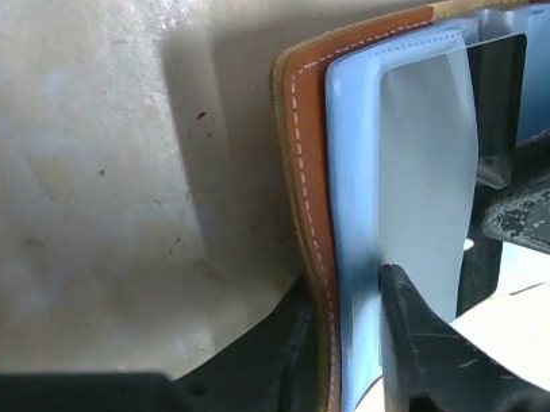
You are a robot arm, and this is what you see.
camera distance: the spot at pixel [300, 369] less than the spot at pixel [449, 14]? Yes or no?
yes

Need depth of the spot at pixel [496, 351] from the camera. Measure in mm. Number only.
221

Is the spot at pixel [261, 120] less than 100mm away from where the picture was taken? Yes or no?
no

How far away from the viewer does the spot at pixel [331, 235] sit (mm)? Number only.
129

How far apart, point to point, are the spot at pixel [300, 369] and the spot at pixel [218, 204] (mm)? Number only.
55

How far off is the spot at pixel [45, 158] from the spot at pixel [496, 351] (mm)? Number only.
182

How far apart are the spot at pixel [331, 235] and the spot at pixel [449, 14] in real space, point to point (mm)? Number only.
66

